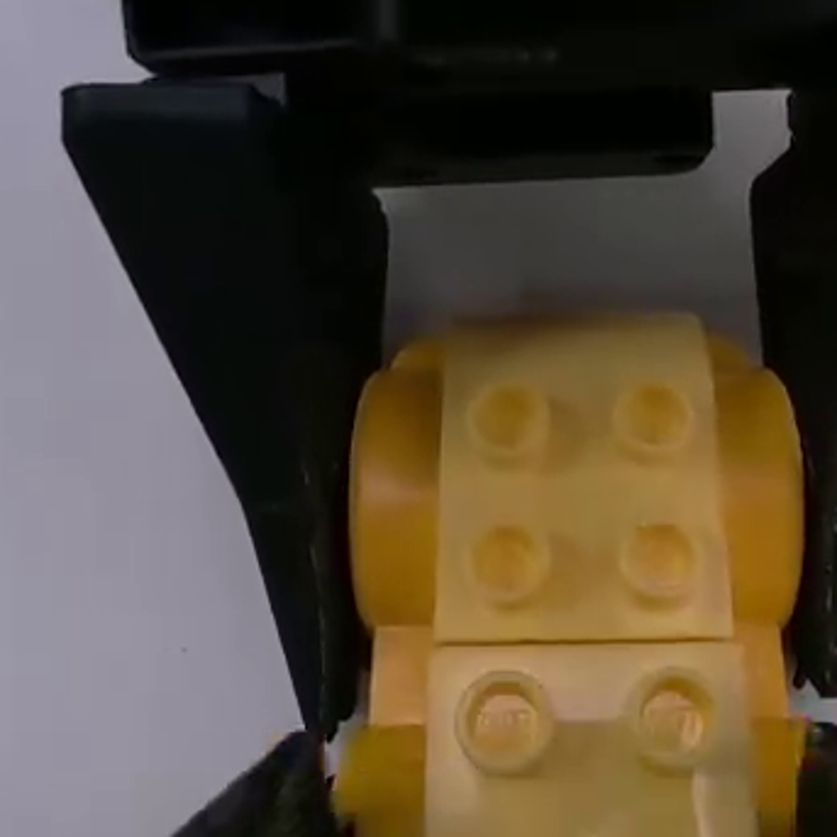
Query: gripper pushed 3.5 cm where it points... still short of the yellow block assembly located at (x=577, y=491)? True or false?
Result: False.
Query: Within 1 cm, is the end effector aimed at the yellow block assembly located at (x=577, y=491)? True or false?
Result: False.
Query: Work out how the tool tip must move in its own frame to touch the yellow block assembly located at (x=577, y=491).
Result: Right 0.1 cm, up 2.3 cm and forward 1.9 cm.
